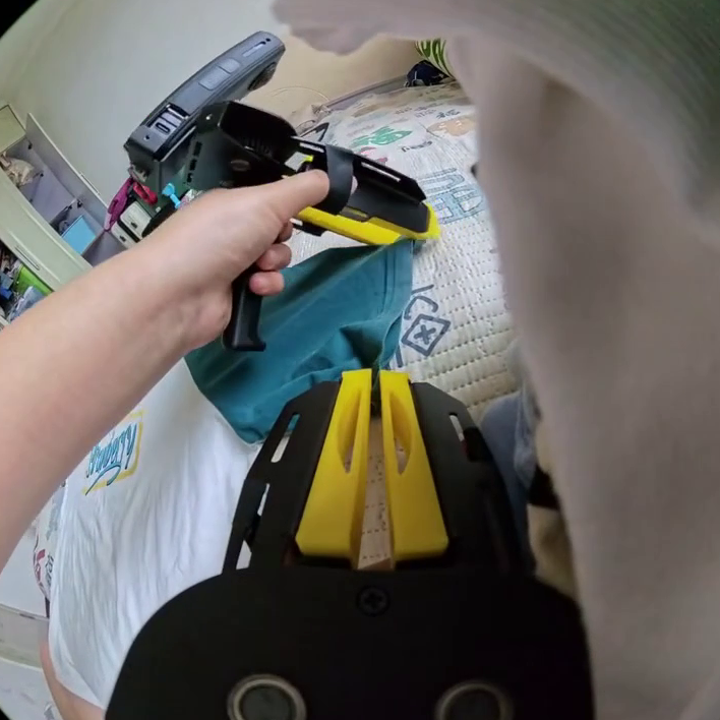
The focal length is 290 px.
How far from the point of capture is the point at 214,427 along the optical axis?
282mm

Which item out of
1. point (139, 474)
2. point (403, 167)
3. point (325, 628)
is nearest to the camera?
point (325, 628)

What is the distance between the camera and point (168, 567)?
20.8cm

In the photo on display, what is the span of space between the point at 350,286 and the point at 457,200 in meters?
0.213

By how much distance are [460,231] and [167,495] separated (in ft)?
1.495

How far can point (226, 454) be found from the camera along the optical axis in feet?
0.858

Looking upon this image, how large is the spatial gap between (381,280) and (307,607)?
276mm

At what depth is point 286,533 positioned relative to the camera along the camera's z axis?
59mm

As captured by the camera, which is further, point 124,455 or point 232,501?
point 124,455

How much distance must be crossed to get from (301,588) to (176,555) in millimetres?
285

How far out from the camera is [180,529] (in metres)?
0.228

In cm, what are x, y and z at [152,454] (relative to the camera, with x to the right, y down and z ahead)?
(-27.9, 11.8, 31.1)

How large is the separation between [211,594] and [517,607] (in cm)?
6.1

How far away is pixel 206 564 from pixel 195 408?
17.8 cm

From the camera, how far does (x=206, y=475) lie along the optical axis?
252 mm

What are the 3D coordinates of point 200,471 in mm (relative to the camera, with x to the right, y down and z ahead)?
(-167, 112, 258)

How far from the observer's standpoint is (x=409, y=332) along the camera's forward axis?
25.6 centimetres

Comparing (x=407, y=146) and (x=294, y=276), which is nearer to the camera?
(x=294, y=276)

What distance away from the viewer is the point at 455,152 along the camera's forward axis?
457mm

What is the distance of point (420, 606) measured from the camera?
0.040 m

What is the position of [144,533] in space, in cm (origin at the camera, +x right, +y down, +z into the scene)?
(-26.2, 19.8, 24.7)

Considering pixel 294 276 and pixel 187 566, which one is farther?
pixel 294 276

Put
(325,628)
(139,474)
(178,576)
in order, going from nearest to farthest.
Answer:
(325,628) → (178,576) → (139,474)
